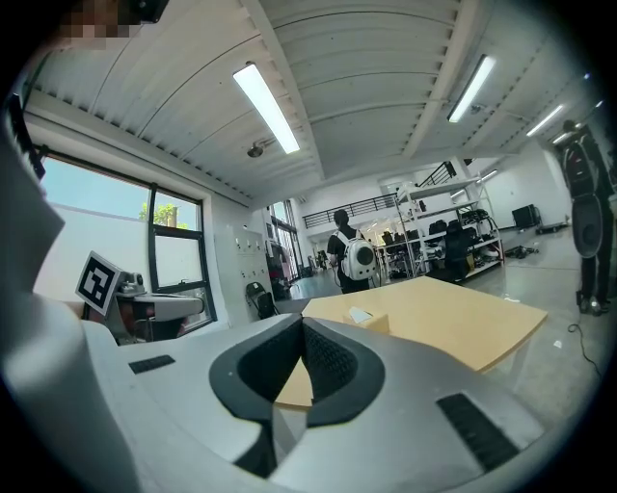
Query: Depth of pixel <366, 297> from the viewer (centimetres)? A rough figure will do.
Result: Its depth is about 97 cm.
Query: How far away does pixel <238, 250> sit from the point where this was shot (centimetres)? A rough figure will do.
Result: Roughly 205 cm from the viewpoint.
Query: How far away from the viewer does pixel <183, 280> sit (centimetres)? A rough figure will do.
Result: Looks like 175 cm.
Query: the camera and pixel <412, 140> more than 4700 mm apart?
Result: no
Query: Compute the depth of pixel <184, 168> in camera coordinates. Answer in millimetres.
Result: Pixel <184, 168> sits about 1572 mm away.
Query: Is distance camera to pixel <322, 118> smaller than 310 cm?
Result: yes
